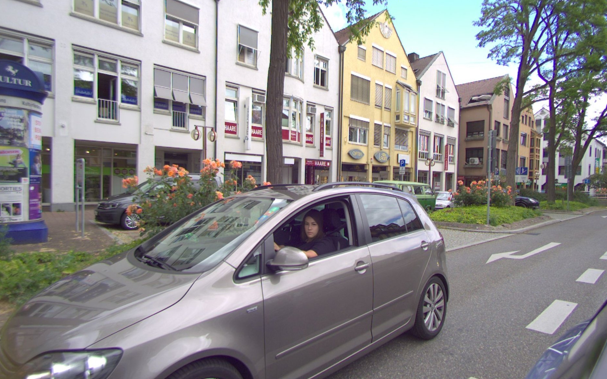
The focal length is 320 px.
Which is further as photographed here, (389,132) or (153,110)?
(389,132)

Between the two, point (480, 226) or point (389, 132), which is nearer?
point (480, 226)

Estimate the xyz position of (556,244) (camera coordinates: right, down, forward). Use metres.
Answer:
(7.25, 1.51, 9.34)

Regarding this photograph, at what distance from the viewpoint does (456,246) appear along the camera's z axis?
28.6ft

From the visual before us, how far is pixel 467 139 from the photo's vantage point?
41.6 meters

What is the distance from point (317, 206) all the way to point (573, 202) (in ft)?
105

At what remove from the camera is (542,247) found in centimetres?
870

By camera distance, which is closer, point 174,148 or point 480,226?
point 480,226

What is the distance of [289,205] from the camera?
8.04ft

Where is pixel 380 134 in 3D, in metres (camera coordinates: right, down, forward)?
(6.81, -4.70, 28.51)

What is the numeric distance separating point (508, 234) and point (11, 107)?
14695 mm

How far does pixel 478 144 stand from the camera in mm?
40691

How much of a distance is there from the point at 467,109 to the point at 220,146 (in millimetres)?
35693

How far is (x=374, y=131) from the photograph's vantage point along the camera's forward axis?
31335mm

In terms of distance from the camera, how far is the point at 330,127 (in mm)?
24302

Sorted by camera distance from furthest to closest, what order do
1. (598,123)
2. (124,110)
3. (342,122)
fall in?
(598,123) → (342,122) → (124,110)

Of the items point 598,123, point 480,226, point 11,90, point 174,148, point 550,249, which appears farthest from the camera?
point 598,123

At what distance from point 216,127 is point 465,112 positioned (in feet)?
117

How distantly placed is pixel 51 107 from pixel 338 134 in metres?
17.4

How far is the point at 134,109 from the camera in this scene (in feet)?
49.7

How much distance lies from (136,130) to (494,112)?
39.8 metres

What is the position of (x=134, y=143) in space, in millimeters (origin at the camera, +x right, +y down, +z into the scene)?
(-8091, -2142, 15284)

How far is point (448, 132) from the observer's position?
121ft
